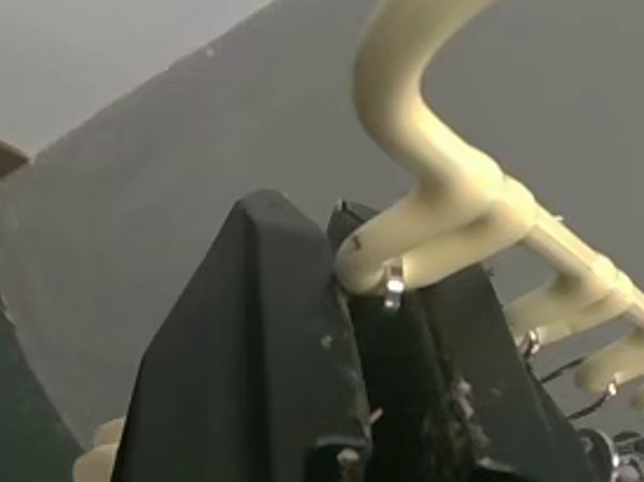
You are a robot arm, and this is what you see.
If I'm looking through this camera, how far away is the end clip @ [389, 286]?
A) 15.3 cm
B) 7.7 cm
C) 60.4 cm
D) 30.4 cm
B)
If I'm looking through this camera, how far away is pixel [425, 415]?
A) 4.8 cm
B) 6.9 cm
B)
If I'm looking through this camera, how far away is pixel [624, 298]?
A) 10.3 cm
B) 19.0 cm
A)
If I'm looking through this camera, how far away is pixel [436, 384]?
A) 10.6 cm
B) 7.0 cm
B)
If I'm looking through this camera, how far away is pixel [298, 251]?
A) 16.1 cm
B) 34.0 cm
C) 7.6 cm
C)
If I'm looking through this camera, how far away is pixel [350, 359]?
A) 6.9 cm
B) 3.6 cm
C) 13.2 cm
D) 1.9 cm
A)
